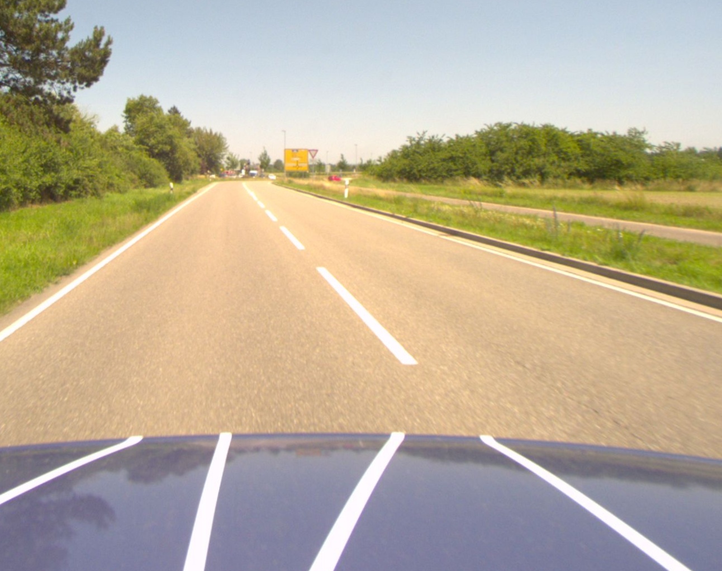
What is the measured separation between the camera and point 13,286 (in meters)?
6.13

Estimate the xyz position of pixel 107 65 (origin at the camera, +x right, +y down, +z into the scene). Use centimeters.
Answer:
(-1045, -894, 1828)

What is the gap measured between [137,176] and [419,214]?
2607 centimetres

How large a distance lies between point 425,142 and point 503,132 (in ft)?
31.1

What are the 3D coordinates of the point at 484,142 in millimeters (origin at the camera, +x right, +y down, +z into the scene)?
(15395, -18864, 70956)

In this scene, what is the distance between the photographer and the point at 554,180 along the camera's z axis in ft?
218

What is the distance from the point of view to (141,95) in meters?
59.3

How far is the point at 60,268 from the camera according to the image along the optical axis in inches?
296

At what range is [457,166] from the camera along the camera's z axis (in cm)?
7083

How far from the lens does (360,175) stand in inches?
2790

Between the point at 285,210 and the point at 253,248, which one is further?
the point at 285,210

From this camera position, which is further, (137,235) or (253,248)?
(137,235)

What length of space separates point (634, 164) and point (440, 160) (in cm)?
2054

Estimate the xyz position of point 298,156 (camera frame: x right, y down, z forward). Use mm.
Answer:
(-8523, -17137, 67504)

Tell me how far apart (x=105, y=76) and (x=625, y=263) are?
20544mm

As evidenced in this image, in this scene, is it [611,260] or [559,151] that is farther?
[559,151]

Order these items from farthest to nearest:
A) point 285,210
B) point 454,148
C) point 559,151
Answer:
point 559,151
point 454,148
point 285,210

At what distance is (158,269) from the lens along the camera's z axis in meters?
8.38

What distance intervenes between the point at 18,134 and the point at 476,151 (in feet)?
203

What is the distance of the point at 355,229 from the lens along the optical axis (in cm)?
1478

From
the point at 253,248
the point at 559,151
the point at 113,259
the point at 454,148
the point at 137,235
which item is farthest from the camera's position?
the point at 559,151

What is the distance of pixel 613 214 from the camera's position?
63.4ft

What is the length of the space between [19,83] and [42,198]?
4.77 meters
